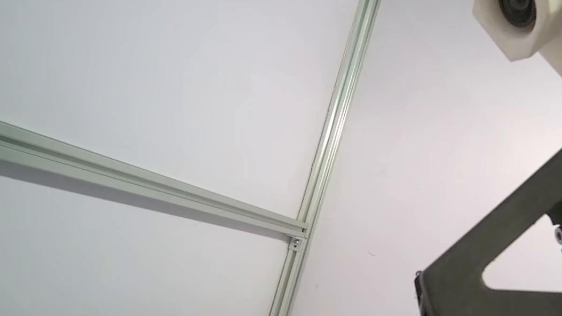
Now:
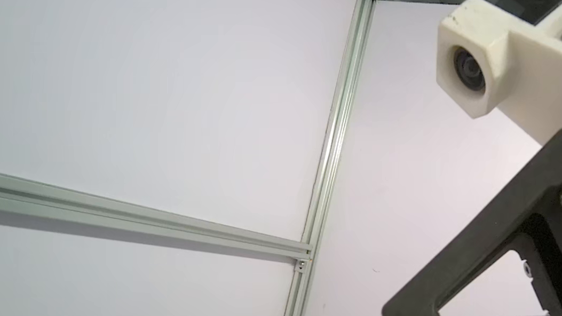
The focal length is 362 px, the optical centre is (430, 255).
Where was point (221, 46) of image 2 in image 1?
[228, 9]
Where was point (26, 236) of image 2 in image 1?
[15, 187]
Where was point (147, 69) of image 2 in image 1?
[150, 24]
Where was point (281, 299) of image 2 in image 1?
[274, 277]
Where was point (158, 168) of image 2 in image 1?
[156, 130]
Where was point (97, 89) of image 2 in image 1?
[97, 39]
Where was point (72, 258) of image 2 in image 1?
[62, 215]
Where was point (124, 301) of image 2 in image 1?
[114, 264]
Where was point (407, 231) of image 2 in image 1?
[406, 217]
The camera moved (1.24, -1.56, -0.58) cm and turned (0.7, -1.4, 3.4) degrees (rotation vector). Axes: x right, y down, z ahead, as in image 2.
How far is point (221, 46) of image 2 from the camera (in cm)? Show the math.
In image 1: (228, 9)
Lens distortion: small, but non-square pixels can throw off triangulation
Depth ≈ 52.1 cm
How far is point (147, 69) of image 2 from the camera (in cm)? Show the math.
In image 1: (150, 24)
Lens distortion: small, but non-square pixels can throw off triangulation
Depth ≈ 43.5 cm
